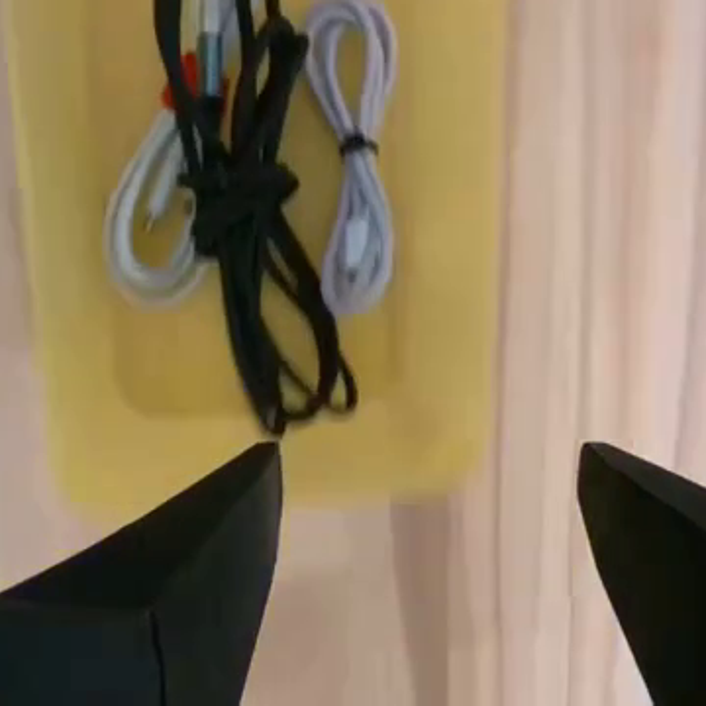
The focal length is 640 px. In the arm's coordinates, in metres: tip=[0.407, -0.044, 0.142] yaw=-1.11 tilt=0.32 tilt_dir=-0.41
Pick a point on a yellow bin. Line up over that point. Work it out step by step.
Yellow bin: at (151, 418)
Spot straight below the gripper: (318, 351)
Gap right in the picture ≈ -0.063 m
Gap up in the picture ≈ -0.026 m
Picture right, in the arm's axes = (cos(yaw), sin(yaw)) = (cos(-1.11), sin(-1.11)) = (0.445, -0.896)
Picture up, in the arm's axes = (-sin(yaw), cos(yaw)) = (0.896, 0.445)
Move = gap right * picture right + gap up * picture up = -0.063 * (0.445, -0.896) + (-0.026) * (0.896, 0.445) = (-0.051, 0.045) m
New position = tip + move = (0.407, -0.044) + (-0.051, 0.045) = (0.356, 0.001) m
Length of the move = sqrt((-0.051)^2 + 0.045^2) = 0.068 m
Already lined up (within 0.02 m)? 0.068 >= 0.02, so no
